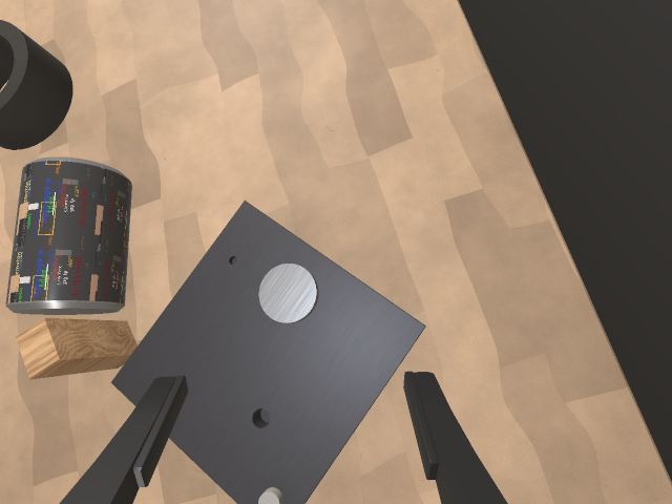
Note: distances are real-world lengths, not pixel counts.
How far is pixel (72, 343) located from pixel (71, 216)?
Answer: 8.8 centimeters.
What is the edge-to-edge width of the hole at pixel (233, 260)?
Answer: 0.6 centimeters.
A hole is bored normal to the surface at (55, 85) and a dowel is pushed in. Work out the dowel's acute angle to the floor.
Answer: 0 degrees.
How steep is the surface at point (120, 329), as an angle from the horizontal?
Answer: 90 degrees.
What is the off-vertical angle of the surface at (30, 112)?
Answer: 0 degrees.
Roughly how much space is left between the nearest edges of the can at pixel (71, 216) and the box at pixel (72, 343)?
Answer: 0.7 centimeters.
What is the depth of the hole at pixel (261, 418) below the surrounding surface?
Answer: 1.5 centimeters.
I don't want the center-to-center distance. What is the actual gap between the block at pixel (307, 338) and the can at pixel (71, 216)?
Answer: 4.3 centimeters.
